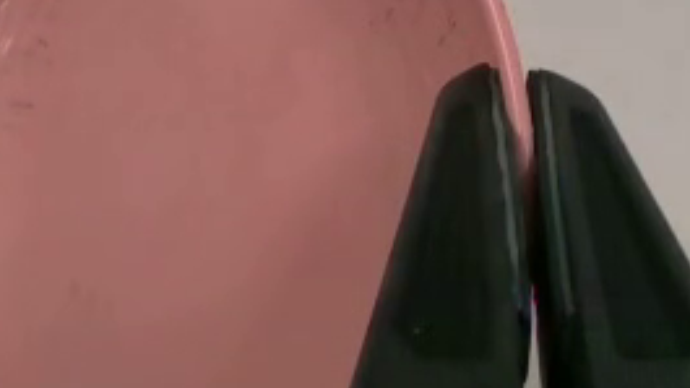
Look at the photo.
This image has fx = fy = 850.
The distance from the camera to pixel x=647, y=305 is 8.7 cm.
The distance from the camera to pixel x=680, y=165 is 43.6 cm.
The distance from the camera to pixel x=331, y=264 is 16.0 cm.
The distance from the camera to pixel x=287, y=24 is 17.0 cm.
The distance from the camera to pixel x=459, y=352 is 8.4 cm.
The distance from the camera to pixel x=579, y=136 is 10.9 cm.
